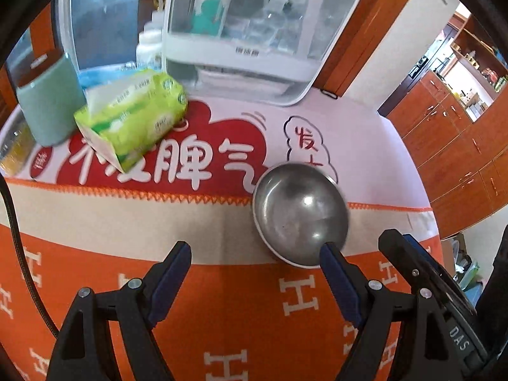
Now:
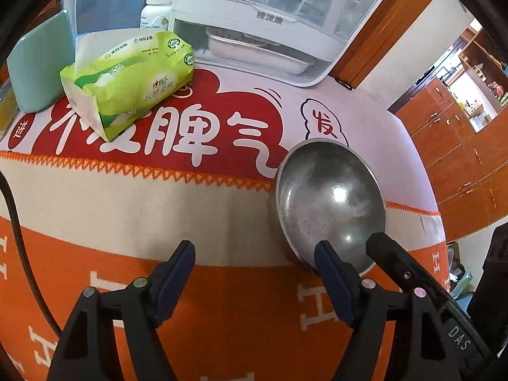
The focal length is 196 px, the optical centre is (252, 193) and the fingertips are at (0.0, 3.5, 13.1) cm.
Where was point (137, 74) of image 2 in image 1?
[141, 119]
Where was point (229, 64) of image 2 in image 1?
[218, 93]
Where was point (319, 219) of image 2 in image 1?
[295, 224]
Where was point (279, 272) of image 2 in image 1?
[263, 268]
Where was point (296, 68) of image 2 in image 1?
[277, 90]
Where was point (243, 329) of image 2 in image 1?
[236, 314]
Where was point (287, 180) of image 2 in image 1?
[263, 196]
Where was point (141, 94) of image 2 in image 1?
[147, 135]
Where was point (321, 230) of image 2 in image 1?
[296, 232]
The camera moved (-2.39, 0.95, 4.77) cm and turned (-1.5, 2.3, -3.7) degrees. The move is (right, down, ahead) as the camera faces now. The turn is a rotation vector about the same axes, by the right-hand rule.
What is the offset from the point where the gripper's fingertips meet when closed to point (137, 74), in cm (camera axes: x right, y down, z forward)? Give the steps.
In image 1: (141, 119)
Lens distortion: too large to triangulate
Depth ≈ 12.7 cm
Right of the camera ≈ -10.2 cm
Down from the camera ≈ -10.4 cm
From the fingertips = (right, down, depth) - fingertips = (-10.2, -10.4, 12.7) - (0.0, 3.5, 13.1) = (-10.2, -13.9, -0.4) cm
Between the fingers? no
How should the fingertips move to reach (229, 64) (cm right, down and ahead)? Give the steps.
In image 1: (218, 93)
Lens distortion: too large to triangulate
Depth ≈ 24.2 cm
Right of the camera ≈ -3.5 cm
Down from the camera ≈ -18.9 cm
From the fingertips = (right, down, depth) - fingertips = (-3.5, -18.9, 24.2) - (0.0, 3.5, 13.1) = (-3.5, -22.4, 11.1) cm
Between the fingers? no
